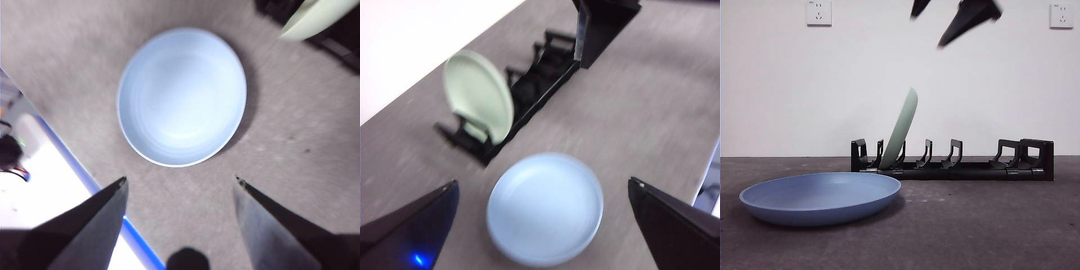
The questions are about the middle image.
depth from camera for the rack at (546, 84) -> ~64.8 cm
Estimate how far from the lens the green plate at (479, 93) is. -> ~53.9 cm
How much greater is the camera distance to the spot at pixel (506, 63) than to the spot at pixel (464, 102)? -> ~19.6 cm
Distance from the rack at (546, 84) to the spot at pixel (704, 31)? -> ~45.3 cm
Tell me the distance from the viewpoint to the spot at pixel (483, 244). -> ~44.2 cm
